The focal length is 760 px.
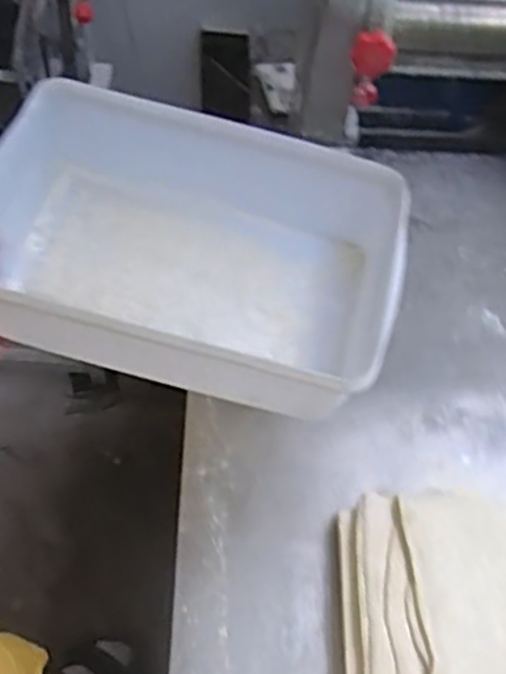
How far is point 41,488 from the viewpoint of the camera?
1463mm

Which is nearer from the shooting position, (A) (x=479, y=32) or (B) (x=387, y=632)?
(B) (x=387, y=632)

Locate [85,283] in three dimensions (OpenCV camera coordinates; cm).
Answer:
(-14.7, -4.7, 67.8)

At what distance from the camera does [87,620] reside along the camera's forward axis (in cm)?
127.3

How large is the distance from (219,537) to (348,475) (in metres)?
0.13

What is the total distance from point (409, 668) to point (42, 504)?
3.435 feet

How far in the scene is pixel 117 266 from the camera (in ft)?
2.23

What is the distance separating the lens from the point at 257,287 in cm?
66.8

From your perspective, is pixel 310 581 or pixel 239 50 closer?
pixel 310 581

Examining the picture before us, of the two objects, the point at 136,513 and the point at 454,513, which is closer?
the point at 454,513

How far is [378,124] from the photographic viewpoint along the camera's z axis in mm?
1044

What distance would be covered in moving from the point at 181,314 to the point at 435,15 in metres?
0.45

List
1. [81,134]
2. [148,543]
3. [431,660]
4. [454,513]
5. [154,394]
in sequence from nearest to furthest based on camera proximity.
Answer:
[431,660] < [454,513] < [81,134] < [148,543] < [154,394]

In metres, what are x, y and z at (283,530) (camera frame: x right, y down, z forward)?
(0.027, 0.168, 0.649)

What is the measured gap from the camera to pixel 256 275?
0.67 m

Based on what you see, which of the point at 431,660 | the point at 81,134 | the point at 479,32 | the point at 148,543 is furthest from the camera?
the point at 148,543

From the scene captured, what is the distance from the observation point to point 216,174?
0.66m

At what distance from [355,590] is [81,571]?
89.5 cm

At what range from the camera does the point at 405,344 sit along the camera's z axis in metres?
0.76

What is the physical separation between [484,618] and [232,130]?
433 millimetres

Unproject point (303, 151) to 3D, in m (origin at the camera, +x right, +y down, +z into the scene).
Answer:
(0.042, -0.153, 0.642)

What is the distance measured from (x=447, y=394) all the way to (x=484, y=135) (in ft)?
1.59

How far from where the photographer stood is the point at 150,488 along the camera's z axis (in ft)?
4.79
